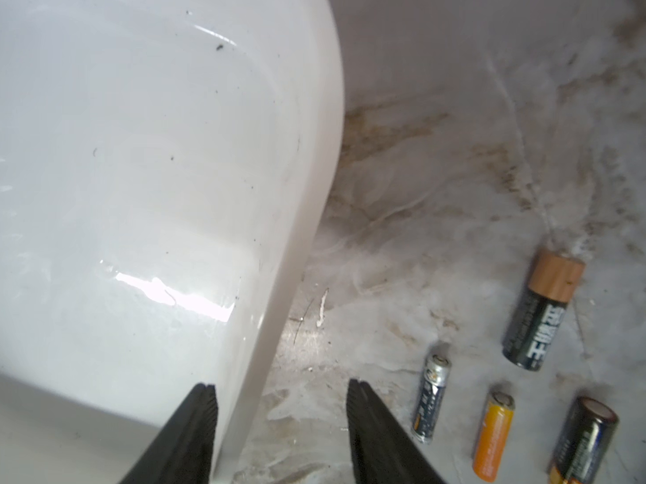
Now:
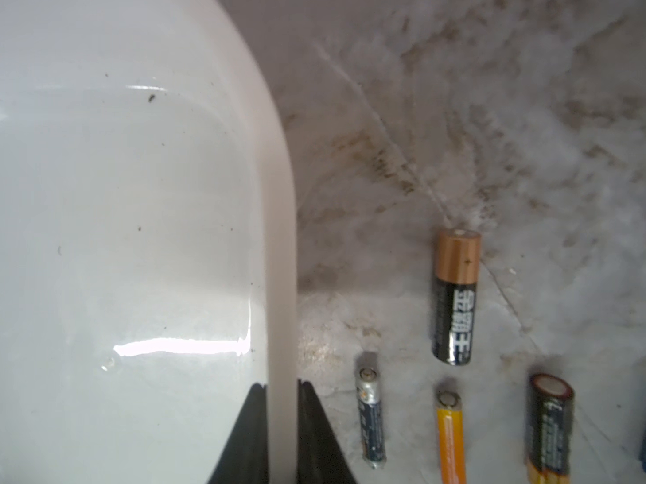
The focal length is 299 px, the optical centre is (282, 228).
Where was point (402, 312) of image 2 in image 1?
[484, 314]
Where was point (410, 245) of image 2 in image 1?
[511, 257]
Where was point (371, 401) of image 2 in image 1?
[438, 384]
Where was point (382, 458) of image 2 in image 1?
[430, 436]
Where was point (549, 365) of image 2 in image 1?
[596, 391]
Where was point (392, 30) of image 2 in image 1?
[558, 61]
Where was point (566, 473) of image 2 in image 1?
out of view
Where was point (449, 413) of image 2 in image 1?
[501, 411]
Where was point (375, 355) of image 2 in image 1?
[448, 346]
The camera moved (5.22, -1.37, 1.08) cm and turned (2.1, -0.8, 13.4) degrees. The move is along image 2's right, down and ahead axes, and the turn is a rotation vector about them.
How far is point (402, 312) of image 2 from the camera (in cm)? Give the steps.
In image 1: (484, 314)
Lens distortion: small
Corrected for the turn = (484, 314) rotated by (-2.1, 0.8, -13.4) degrees = (508, 276)
Shift in x = 508 - 402 = 106 px
Pixels from centre = 508 - 282 = 226 px
Depth = (focal length × move right - pixels from centre × move ahead) / shift = (299 × 5.22 - 226 × 1.08) / 106 = (1560.78 - 244.08) / 106 = 1316.7 / 106 = 12.4 cm
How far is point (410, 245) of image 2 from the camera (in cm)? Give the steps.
In image 1: (511, 257)
Lens distortion: small
Corrected for the turn = (511, 257) rotated by (-2.1, 0.8, -13.4) degrees = (520, 213)
Shift in x = 520 - 410 = 110 px
Pixels from centre = 520 - 282 = 238 px
Depth = (focal length × move right - pixels from centre × move ahead) / shift = (299 × 5.22 - 238 × 1.08) / 110 = (1560.78 - 257.04) / 110 = 1303.74 / 110 = 11.9 cm
